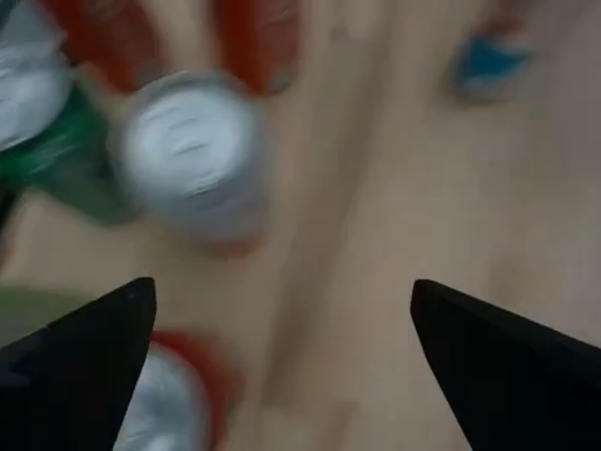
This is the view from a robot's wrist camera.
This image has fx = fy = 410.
if the hand moves 10 inches straight ahead, does it still fall short of the red can at x=257, y=24 nope
need to line up on the green can at x=24, y=120, how much each way
Report lengths in inches. left 4.1, then up 1.6
how far left or right do the fingers have to go to be in line with the red can at x=257, y=24
Report lengths in inches. left 0.3
Tell me how much farther the gripper must advance to line up with the green can at x=24, y=120. Report lengths in inches. 3.0
